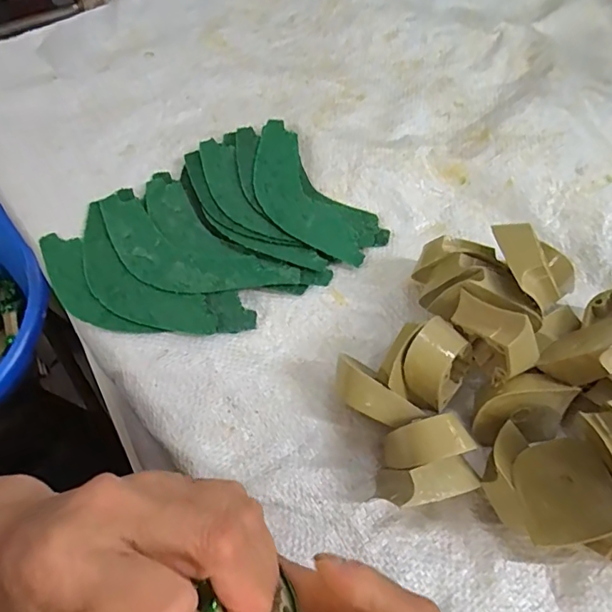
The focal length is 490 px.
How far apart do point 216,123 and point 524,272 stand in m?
0.266

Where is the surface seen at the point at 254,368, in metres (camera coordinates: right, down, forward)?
(-0.032, 0.039, 0.301)

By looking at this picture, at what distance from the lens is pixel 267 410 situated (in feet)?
0.951

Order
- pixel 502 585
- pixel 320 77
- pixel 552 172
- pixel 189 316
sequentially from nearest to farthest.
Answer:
1. pixel 502 585
2. pixel 189 316
3. pixel 552 172
4. pixel 320 77

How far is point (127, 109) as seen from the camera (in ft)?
1.305

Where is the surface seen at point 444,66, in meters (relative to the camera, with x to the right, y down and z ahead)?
(0.121, -0.210, 0.428)

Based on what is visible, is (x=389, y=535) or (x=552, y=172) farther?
(x=552, y=172)

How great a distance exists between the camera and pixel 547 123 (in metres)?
0.381

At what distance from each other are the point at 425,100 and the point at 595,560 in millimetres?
348

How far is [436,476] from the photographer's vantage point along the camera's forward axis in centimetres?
24.3

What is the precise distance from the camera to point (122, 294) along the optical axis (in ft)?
1.033

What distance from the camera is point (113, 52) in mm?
431

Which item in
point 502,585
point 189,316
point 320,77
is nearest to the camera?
point 502,585

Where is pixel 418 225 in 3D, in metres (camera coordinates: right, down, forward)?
(0.083, -0.059, 0.359)

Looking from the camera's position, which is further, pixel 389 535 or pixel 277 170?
pixel 277 170

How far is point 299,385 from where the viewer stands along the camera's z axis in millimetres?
295

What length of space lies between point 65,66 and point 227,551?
42.2 centimetres

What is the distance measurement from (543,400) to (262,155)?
25.3 cm

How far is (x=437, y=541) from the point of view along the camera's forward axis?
0.263 metres

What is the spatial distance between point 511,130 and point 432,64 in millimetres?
103

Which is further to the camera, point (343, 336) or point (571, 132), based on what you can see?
point (571, 132)

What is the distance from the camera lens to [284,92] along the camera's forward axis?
410 millimetres

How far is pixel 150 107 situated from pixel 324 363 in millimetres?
261
